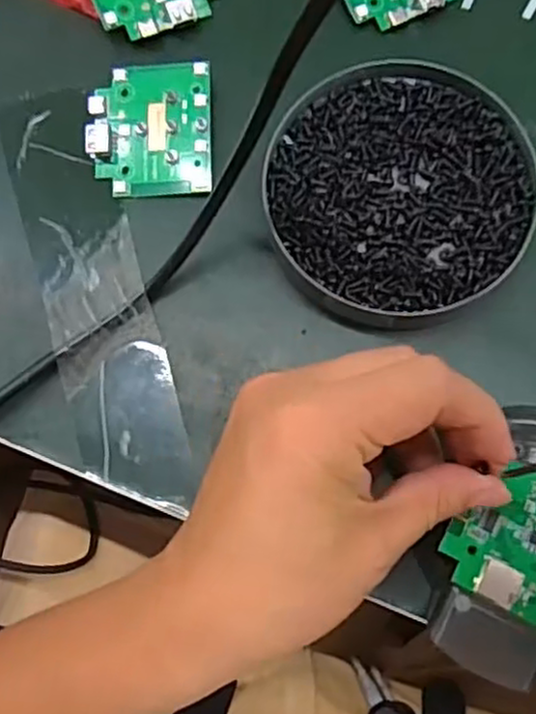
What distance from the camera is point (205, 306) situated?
0.31 m

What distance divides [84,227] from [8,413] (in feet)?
0.29

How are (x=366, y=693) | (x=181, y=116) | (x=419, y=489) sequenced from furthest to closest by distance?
(x=366, y=693), (x=181, y=116), (x=419, y=489)

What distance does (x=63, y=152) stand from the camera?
0.33 meters

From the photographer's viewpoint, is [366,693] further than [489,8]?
Yes

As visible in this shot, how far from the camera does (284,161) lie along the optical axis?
12.17 inches

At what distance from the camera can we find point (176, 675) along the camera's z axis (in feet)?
0.76

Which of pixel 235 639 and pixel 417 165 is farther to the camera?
pixel 417 165

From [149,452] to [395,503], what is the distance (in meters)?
0.11

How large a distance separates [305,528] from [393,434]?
0.04 meters

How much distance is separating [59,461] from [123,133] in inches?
5.80

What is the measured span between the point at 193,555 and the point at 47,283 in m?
0.15

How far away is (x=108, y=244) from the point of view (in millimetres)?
321

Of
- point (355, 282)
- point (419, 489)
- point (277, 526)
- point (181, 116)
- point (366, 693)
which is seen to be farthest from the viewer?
point (366, 693)

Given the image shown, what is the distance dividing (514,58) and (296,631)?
275 mm

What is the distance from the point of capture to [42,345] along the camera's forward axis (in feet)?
1.01

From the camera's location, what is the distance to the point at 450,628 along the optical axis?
26.0 cm

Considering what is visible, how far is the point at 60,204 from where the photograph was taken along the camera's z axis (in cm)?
32.6

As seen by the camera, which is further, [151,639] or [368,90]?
[368,90]

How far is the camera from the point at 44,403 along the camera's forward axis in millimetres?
305

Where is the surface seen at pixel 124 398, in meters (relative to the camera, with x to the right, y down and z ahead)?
(-0.061, 0.018, 0.304)

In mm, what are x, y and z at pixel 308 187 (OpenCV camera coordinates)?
(17, -70, 304)

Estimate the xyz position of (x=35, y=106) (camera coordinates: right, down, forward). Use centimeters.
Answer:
(-10.8, -11.5, 34.0)
